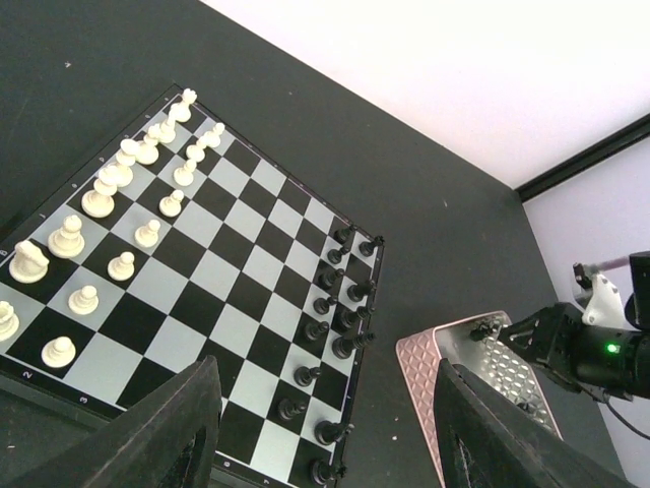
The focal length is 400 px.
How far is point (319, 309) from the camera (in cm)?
35.2
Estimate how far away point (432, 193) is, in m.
0.623
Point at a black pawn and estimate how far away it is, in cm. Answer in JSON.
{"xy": [343, 348], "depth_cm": 34.6}
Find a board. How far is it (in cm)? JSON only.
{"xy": [226, 289], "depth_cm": 30.9}
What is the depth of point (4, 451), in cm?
20.6
